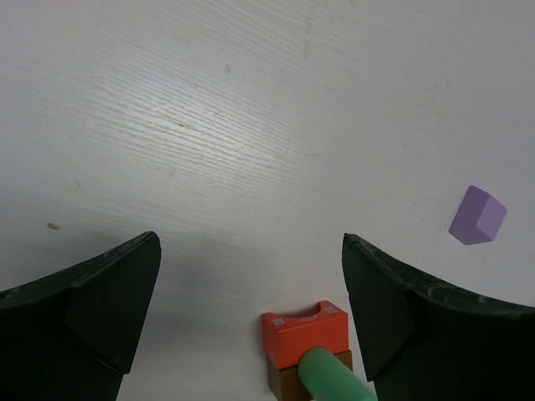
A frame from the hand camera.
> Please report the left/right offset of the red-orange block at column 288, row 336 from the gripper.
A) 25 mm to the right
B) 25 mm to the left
A
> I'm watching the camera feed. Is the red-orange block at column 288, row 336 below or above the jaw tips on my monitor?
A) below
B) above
A
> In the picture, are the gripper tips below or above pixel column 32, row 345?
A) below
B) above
B
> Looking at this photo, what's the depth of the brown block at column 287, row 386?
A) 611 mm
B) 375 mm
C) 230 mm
C
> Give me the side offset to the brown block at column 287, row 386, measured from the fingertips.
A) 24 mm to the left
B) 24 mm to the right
B
